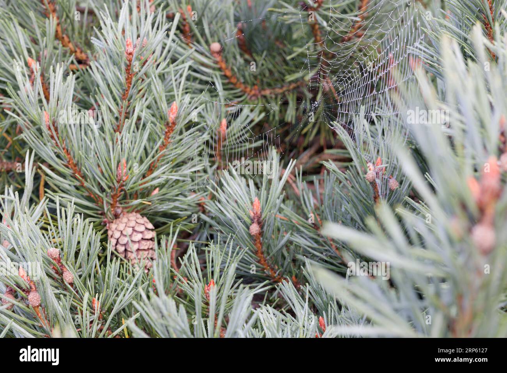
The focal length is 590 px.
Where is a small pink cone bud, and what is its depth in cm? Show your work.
Pixel: (483, 237)
Edges: (479, 223), (488, 253)
Span in pixels = sqrt((488 - 479)^2 + (253 - 223)^2) = 31 px
Physical span: about 1.2 cm
Distance = focal length * physical span / span in pixels = 590 * 1.2 / 31 = 22.8 cm
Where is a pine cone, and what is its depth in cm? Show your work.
Pixel: (136, 237)
Edges: (119, 217), (151, 266)
Span in pixels = sqrt((151 - 119)^2 + (266 - 217)^2) = 59 px
Physical span: about 4.7 cm
Distance = focal length * physical span / span in pixels = 590 * 4.7 / 59 = 47.0 cm
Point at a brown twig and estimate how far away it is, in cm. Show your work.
Pixel: (128, 82)
Edges: (119, 131), (131, 39)
Span in pixels = sqrt((131 - 119)^2 + (131 - 39)^2) = 93 px
Physical span: about 7.9 cm
Distance = focal length * physical span / span in pixels = 590 * 7.9 / 93 = 50.1 cm
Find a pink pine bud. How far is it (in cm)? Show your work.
Pixel: (490, 182)
Edges: (486, 204), (494, 156)
Span in pixels = sqrt((494 - 486)^2 + (204 - 156)^2) = 49 px
Physical span: about 2.0 cm
Distance = focal length * physical span / span in pixels = 590 * 2.0 / 49 = 24.1 cm
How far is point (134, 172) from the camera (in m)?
0.47
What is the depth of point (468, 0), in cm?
44.3
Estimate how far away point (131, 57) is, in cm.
49.5
